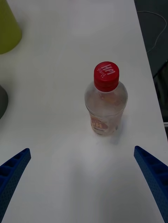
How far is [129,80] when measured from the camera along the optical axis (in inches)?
15.32

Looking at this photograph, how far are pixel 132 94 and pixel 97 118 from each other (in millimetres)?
187

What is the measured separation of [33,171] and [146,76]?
393mm

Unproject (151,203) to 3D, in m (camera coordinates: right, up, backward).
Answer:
(0.138, -0.190, -0.280)

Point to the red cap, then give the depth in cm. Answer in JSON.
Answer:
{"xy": [105, 75], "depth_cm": 16.0}

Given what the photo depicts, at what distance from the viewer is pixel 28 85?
431 mm

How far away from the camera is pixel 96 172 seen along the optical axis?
315mm

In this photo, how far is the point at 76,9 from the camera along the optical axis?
1.737 feet

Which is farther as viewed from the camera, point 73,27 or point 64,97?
point 73,27

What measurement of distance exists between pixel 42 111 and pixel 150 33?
165.3 cm

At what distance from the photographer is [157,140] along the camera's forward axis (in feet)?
1.057

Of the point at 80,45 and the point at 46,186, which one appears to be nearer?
the point at 46,186

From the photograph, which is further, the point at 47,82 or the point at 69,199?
the point at 47,82

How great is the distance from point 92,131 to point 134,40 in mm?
323

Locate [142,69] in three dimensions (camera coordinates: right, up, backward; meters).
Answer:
(0.169, 0.120, -0.396)

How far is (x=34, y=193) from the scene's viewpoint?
31.7 cm

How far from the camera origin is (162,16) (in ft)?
5.148

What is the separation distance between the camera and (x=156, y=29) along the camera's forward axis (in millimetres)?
1519
